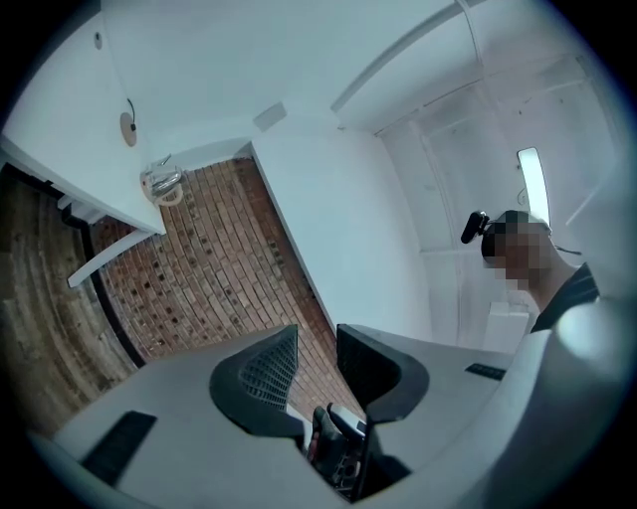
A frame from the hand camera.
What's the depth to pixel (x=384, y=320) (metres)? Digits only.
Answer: 1.38
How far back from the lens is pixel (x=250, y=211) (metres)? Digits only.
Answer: 0.94
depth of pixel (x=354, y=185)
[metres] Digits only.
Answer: 1.25
